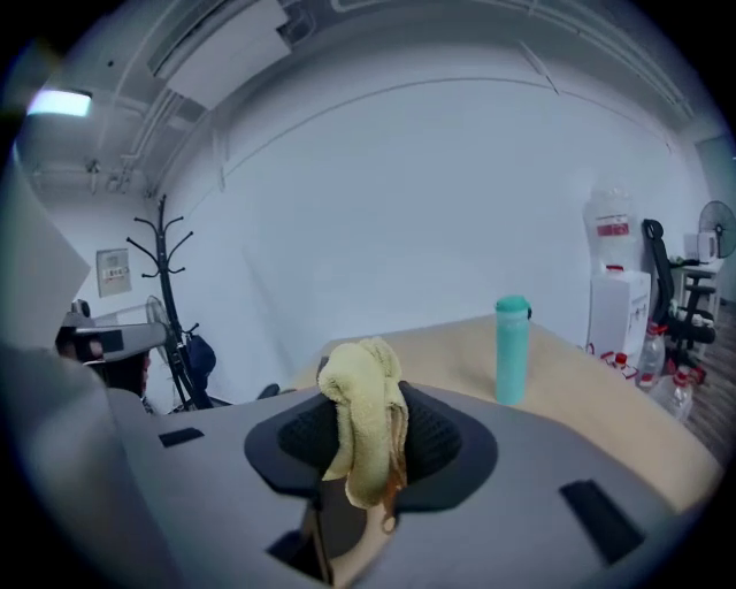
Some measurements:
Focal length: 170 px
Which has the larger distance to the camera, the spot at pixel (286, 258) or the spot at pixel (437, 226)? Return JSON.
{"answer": "spot at pixel (286, 258)"}
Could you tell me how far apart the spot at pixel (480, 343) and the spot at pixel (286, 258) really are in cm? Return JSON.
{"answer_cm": 110.5}
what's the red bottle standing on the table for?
the bottle on the table is teal, not red.
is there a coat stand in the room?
yes, there's a black one over on the left.
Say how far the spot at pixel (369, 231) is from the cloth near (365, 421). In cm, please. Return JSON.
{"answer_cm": 89.8}
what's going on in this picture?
a gripper is holding a bunched-up, pale yellow cloth above a light-coloured table in a white-walled room, with a teal bottle nearby.
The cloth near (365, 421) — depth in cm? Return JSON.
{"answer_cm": 8.0}
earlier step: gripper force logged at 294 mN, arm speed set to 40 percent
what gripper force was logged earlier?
the gripper force was logged at 294 mN.
